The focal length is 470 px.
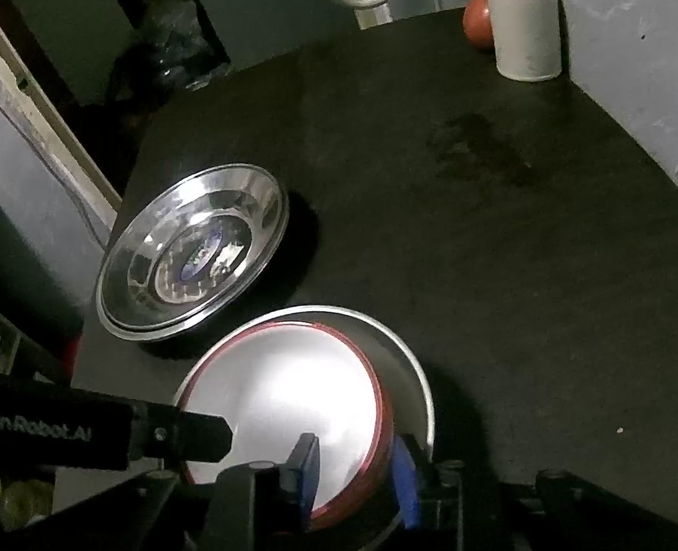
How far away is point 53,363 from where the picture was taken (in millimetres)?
1173

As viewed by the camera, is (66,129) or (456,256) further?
(66,129)

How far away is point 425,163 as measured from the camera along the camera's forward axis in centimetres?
35.0

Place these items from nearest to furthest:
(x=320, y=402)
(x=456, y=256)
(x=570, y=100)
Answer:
(x=320, y=402) < (x=456, y=256) < (x=570, y=100)

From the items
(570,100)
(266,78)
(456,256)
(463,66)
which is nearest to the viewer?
(456,256)

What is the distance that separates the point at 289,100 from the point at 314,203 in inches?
8.00

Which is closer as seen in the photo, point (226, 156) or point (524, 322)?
point (524, 322)

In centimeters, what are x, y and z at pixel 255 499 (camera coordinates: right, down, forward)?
(-1.6, 4.0, 7.7)

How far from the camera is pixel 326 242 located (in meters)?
0.33

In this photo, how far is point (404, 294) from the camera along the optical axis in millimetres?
275

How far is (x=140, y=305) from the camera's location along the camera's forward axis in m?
0.33

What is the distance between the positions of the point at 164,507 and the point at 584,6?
42.7 centimetres

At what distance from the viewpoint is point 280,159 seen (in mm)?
417

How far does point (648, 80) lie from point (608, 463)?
26.5 cm

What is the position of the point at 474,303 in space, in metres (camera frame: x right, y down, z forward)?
(0.076, 0.015, 0.256)

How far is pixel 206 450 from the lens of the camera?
13.9 cm

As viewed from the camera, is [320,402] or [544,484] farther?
[320,402]

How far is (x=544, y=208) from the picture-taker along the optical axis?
0.29 metres

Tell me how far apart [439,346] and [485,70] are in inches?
12.58

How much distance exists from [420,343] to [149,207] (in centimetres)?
26.4

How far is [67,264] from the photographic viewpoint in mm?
1104

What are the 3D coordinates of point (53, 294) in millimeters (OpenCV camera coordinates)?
(-815, 29, 1155)
